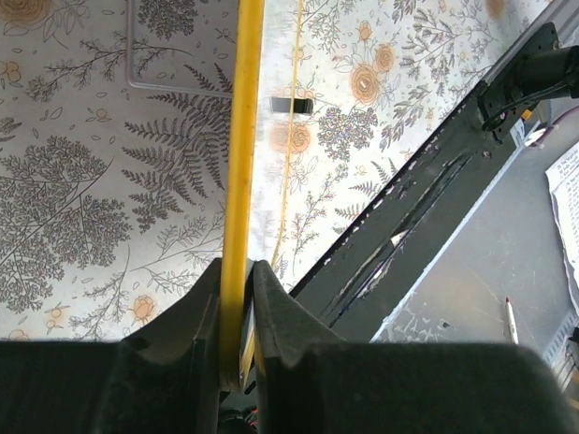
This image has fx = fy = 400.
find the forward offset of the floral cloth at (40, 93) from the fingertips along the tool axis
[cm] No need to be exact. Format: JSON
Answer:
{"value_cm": 17}
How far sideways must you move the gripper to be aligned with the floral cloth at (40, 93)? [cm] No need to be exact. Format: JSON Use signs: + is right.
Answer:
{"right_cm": -14}
